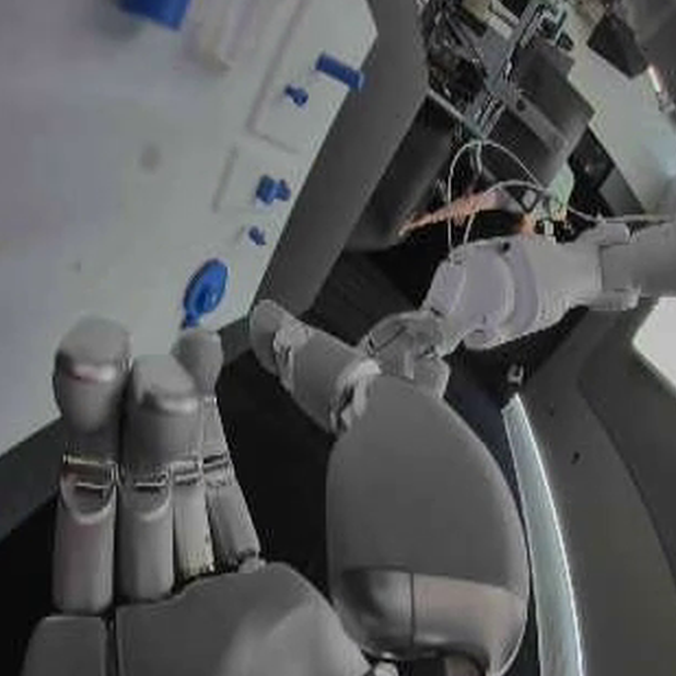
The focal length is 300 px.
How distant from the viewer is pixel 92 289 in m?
0.164

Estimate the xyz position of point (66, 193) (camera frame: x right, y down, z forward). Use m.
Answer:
(-0.145, -0.075, 0.112)

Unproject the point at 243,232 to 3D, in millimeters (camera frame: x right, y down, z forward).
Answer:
(-105, -101, 325)

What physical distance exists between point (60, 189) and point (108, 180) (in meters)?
0.032

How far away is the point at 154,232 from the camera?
0.198 metres

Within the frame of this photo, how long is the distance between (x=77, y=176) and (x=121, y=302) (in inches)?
4.27

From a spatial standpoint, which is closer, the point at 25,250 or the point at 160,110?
the point at 25,250

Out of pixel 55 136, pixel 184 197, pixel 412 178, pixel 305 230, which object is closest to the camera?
pixel 55 136

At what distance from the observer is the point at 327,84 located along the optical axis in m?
0.288

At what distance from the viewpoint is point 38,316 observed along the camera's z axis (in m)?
0.123

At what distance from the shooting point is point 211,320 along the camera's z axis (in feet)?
1.216

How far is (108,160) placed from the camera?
12.8 centimetres

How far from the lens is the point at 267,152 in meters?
0.275

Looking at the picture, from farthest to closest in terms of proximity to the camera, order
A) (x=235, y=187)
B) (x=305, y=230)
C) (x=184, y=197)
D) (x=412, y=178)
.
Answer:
(x=412, y=178)
(x=305, y=230)
(x=235, y=187)
(x=184, y=197)

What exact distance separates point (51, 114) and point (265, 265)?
361mm

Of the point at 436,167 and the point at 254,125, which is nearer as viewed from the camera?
the point at 254,125

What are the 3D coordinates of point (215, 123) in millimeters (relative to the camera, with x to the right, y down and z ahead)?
(-85, -136, 193)

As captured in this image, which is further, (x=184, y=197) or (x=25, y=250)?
(x=184, y=197)

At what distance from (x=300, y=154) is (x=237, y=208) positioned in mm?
105

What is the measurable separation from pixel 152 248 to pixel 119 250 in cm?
3.4

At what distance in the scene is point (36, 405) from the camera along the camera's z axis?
14.5 centimetres

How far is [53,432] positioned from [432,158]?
1619 millimetres

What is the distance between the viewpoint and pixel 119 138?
0.420 ft
